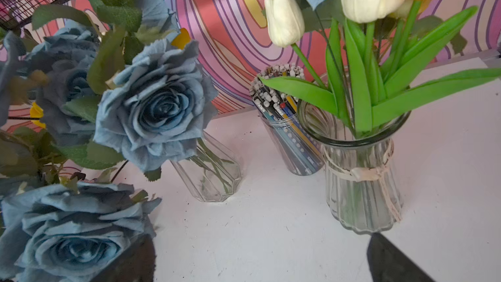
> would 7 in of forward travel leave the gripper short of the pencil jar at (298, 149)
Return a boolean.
true
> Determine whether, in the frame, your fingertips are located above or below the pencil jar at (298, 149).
The fingertips appear below the pencil jar at (298, 149) in the frame.
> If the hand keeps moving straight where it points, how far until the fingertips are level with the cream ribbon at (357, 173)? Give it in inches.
I'd say 4.6 in.
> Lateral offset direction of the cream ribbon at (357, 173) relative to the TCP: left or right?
Looks like right.
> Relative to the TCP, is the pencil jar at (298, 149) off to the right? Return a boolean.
true
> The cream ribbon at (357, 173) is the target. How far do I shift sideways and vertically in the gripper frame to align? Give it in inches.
Move the gripper 3.7 in right and 2.3 in down.
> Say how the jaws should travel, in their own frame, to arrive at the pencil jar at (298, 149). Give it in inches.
The TCP reaches the pencil jar at (298, 149) after a tool-frame translation of 2.3 in right, 4.7 in down and 9.9 in forward.
